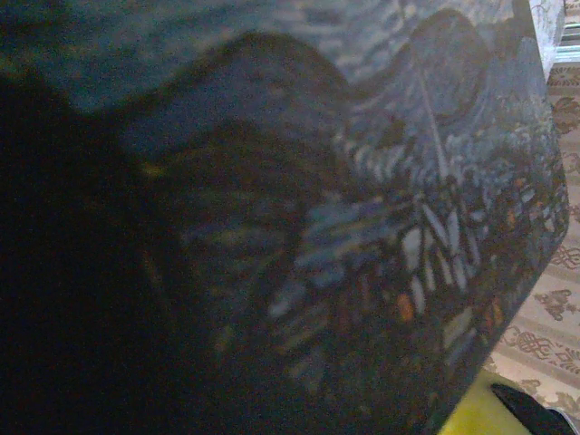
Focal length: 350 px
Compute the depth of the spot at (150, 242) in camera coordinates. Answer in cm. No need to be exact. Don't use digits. three centimetres
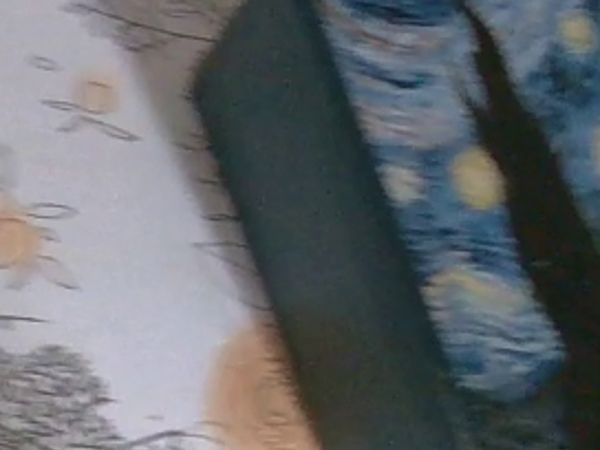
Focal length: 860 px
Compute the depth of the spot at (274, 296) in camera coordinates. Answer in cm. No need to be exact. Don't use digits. twenty-one centimetres
